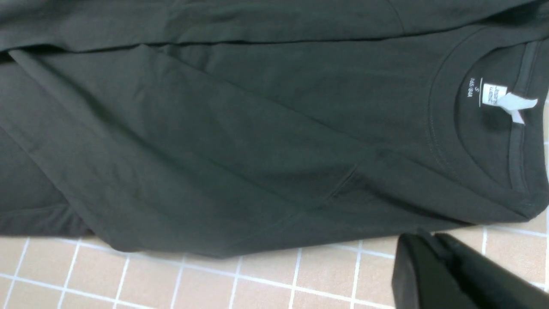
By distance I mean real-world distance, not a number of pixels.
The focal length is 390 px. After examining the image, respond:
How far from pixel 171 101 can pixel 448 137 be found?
23.9cm

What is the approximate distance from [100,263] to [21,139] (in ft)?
0.481

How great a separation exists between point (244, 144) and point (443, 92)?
0.562 feet

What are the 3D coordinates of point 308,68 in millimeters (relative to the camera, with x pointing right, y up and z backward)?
(23, 83, -344)

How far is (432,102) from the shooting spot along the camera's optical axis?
32.1cm

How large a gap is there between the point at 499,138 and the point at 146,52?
31.6 centimetres

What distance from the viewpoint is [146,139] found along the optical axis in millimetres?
349

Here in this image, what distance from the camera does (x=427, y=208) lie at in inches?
11.96

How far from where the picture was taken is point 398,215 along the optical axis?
30.8cm

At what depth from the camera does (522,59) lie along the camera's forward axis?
1.051 feet

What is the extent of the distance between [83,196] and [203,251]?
122 mm

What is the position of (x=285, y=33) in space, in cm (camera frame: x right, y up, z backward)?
(0.3, 11.7, -35.5)

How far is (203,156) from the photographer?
13.20 inches

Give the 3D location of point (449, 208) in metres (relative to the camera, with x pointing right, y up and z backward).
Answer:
(0.129, -0.036, -0.302)

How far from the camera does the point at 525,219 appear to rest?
291 millimetres

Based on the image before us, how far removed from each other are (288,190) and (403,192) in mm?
91

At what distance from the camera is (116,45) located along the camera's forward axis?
37.0 centimetres

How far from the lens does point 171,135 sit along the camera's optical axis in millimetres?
344
